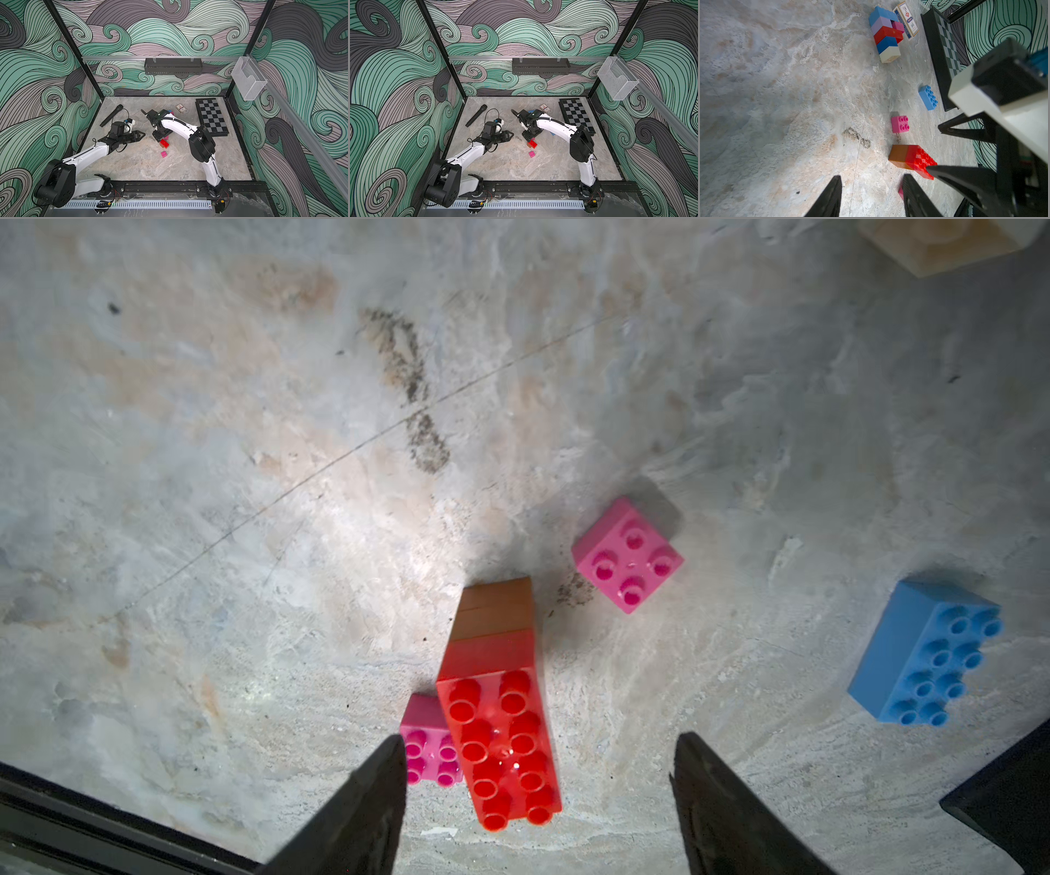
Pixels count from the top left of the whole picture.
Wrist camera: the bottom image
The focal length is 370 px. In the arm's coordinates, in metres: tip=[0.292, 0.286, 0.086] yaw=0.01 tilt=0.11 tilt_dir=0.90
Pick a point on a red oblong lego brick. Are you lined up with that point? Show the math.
Red oblong lego brick: pixel (499, 732)
Where the gripper would land: (531, 689)
Error right in the image ≈ -0.010 m
Error up in the image ≈ -0.017 m
Image right, in the arm's axes = (cos(yaw), sin(yaw)) = (cos(0.01), sin(0.01)) = (1.000, 0.010)
Image up, in the arm's axes = (-sin(yaw), cos(yaw)) = (-0.010, 1.000)
Move = error right · image right + error up · image up = -0.010 · (1.000, 0.010) + (-0.017) · (-0.010, 1.000) = (-0.010, -0.017) m
Target = tip + move = (0.292, 0.286) + (-0.010, -0.017) = (0.282, 0.269) m
Length of the move = √((-0.010)² + (-0.017)²) = 0.01972 m
Lined up (within 0.02 m)? 0.01972 < 0.02, so yes
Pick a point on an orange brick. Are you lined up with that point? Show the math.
Orange brick: pixel (493, 607)
Where the gripper would land: (531, 689)
Error right in the image ≈ -0.013 m
Error up in the image ≈ 0.004 m
Image right, in the arm's axes = (cos(yaw), sin(yaw)) = (cos(0.01), sin(0.01)) = (1.000, 0.010)
Image up, in the arm's axes = (-sin(yaw), cos(yaw)) = (-0.010, 1.000)
Move = error right · image right + error up · image up = -0.013 · (1.000, 0.010) + 0.004 · (-0.010, 1.000) = (-0.013, 0.004) m
Target = tip + move = (0.292, 0.286) + (-0.013, 0.004) = (0.279, 0.290) m
Length of the move = √((-0.013)² + 0.004²) = 0.014 m
Lined up (within 0.02 m)? 0.014 < 0.02, so yes
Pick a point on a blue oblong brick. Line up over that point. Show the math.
Blue oblong brick: pixel (928, 652)
Where the gripper would land: (531, 689)
Error right in the image ≈ 0.179 m
Error up in the image ≈ -0.021 m (measured in the arm's xy plane; from this camera angle, the point appears above the landing spot)
Image right, in the arm's axes = (cos(yaw), sin(yaw)) = (cos(0.01), sin(0.01)) = (1.000, 0.010)
Image up, in the arm's axes = (-sin(yaw), cos(yaw)) = (-0.010, 1.000)
Move = error right · image right + error up · image up = 0.179 · (1.000, 0.010) + (-0.021) · (-0.010, 1.000) = (0.179, -0.019) m
Target = tip + move = (0.292, 0.286) + (0.179, -0.019) = (0.471, 0.267) m
Length of the move = √(0.179² + (-0.019)²) = 0.180 m
Lined up to begin with (within 0.02 m)? 0.180 ≥ 0.02, so no
